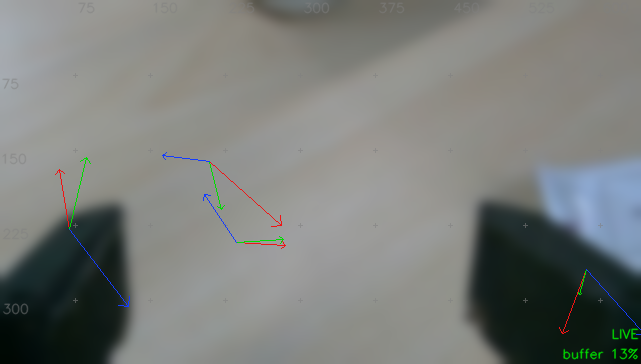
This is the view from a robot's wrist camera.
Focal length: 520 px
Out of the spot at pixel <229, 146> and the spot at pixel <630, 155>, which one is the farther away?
The spot at pixel <630, 155> is more distant.
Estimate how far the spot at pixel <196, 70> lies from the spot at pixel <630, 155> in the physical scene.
About 6.9 inches.
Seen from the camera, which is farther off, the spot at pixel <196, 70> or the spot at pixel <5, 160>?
Looks like the spot at pixel <196, 70>.
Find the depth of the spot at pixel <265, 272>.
I'd estimate 6.3 inches.
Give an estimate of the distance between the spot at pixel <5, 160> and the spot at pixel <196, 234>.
2.9 inches or so.
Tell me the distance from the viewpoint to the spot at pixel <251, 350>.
I'd say 5.8 inches.
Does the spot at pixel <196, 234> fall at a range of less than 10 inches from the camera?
yes
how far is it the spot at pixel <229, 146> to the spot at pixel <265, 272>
About 2.0 inches apart.
